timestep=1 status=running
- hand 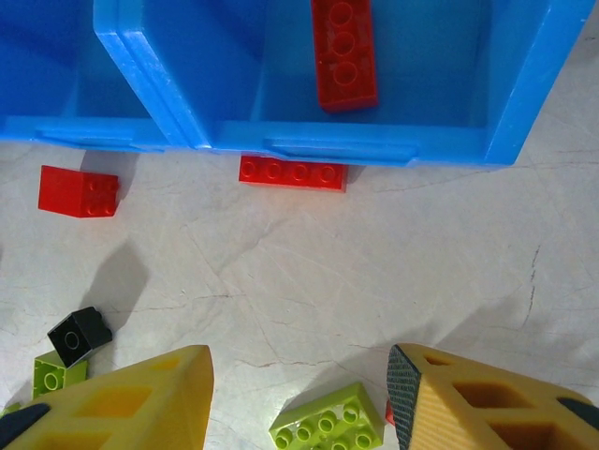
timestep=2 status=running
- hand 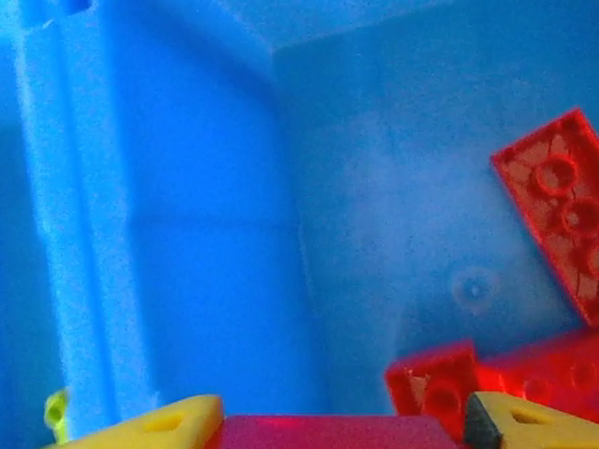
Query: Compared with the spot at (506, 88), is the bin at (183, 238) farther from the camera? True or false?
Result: false
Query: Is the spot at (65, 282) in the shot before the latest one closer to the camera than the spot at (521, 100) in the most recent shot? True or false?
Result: false
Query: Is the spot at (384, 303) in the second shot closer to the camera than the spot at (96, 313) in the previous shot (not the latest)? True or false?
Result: true
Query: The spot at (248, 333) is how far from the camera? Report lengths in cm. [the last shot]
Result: 15.3 cm
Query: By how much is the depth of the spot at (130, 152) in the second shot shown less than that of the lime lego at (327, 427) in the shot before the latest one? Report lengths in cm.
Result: 10.0 cm
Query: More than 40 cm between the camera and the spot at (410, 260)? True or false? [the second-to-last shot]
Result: false
